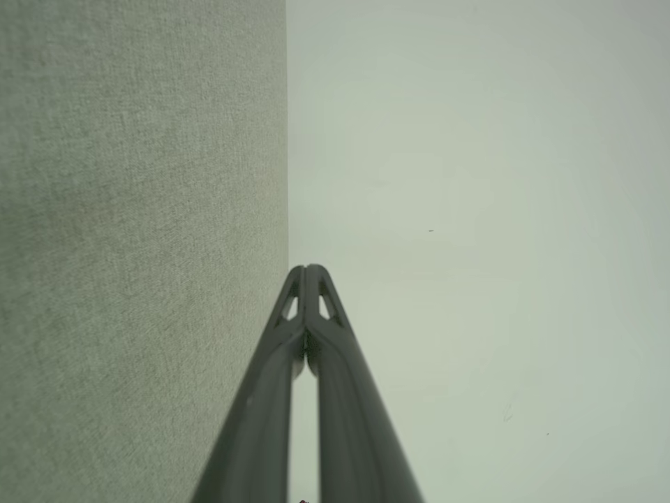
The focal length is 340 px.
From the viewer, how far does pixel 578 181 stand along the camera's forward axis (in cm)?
42.7

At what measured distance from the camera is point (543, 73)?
1.305 feet

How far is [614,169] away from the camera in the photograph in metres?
0.424

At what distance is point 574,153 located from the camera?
0.418 m

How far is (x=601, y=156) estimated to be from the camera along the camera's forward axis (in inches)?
16.47
